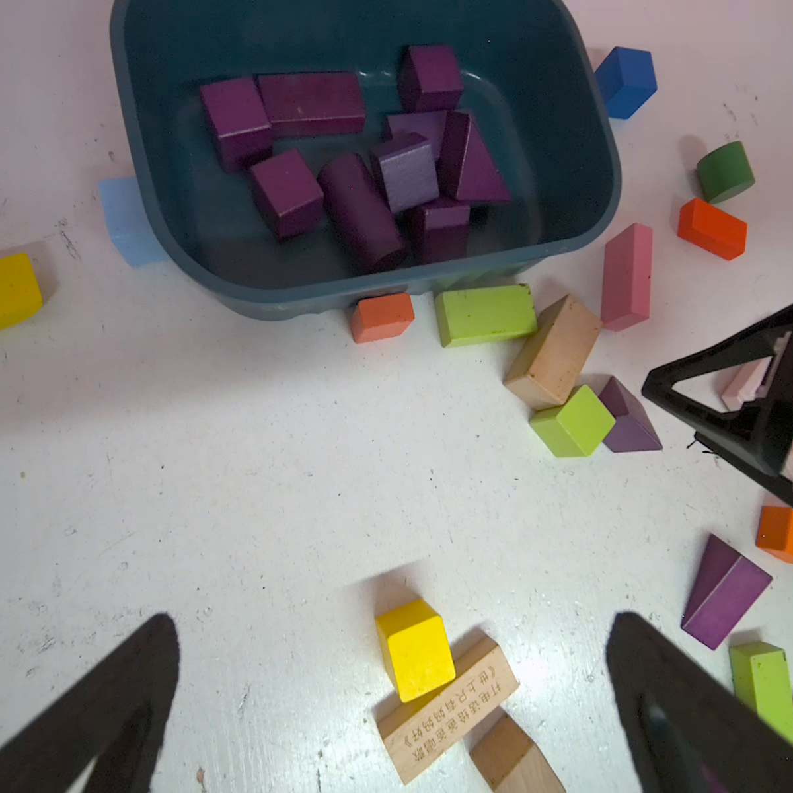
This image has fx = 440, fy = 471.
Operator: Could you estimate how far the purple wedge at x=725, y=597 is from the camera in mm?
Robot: 279
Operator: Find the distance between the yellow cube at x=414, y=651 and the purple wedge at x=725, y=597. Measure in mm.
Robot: 209
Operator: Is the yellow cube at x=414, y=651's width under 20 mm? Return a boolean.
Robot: False
